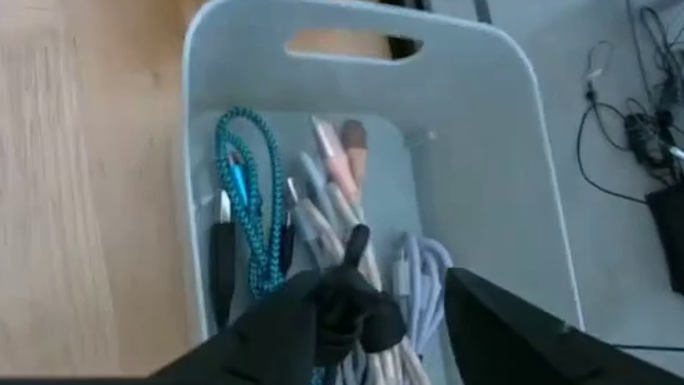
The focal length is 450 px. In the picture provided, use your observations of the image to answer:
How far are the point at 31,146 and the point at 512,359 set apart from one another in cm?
17.6

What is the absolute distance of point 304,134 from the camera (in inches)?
8.01

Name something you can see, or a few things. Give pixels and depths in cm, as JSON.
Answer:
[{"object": "grey bin", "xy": [520, 166], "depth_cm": 18.7}]

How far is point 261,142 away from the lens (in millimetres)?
196

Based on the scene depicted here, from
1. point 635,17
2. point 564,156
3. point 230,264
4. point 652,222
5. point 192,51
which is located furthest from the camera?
point 635,17

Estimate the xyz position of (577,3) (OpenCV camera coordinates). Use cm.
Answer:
(100.9, -80.9, 194.8)

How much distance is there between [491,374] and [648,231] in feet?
7.154

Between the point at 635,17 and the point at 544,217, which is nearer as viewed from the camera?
the point at 544,217

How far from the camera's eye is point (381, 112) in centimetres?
21.9

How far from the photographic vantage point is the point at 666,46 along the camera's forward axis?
2260 mm

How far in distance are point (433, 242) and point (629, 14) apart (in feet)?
8.173

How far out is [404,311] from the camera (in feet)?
0.669

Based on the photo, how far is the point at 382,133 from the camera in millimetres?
230

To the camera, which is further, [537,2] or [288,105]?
[537,2]

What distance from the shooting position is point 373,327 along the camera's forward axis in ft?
0.564

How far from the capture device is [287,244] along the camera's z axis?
18.9 centimetres

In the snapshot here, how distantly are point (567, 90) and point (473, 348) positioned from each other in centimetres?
195.7

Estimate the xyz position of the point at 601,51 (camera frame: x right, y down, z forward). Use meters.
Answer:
(1.129, -0.609, 1.966)
